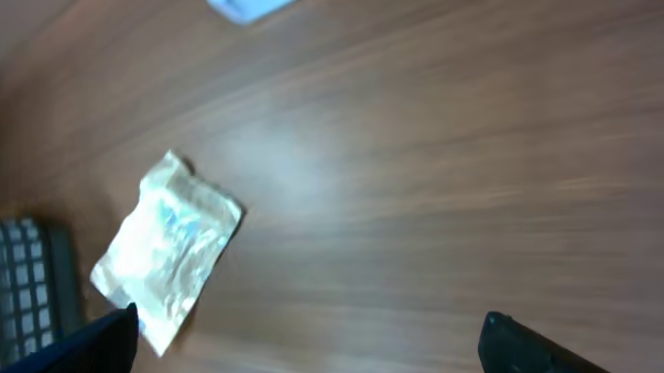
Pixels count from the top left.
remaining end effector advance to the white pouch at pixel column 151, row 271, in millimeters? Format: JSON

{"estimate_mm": 284}

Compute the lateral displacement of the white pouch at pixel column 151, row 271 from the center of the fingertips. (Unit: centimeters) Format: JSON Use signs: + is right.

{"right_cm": -19.3}

